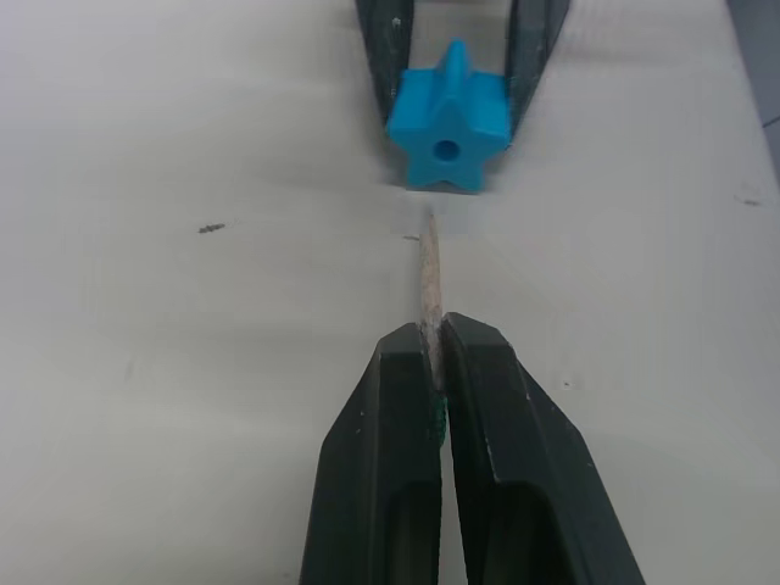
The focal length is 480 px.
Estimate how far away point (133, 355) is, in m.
0.12
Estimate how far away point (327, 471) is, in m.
0.06
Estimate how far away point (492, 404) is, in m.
0.07
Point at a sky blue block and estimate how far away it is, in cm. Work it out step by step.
Position in the image: (447, 121)
Edges: (444, 181), (456, 40)
Span in pixels = sqrt((456 - 444)^2 + (181 - 40)^2) = 142 px
True span ≈ 4.0 cm
Distance from the camera = focal length * true span / span in pixels = 480 * 4.0 / 142 = 13.5 cm
